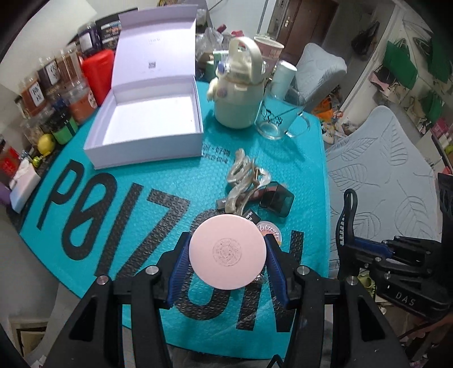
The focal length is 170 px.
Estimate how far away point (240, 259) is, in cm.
10.1
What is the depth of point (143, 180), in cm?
27.9
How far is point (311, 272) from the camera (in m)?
0.072
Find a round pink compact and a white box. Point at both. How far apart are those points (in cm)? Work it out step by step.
Round pink compact: pixel (227, 248), depth ~ 10.3 cm
White box: pixel (148, 118), depth ~ 34.9 cm
Gap across the image ~ 27.2 cm
Depth gap = 34.9 - 10.3 = 24.6 cm
Total distance = sqrt(gap across the image**2 + depth gap**2) = sqrt(27.2**2 + 24.6**2) = 36.7 cm
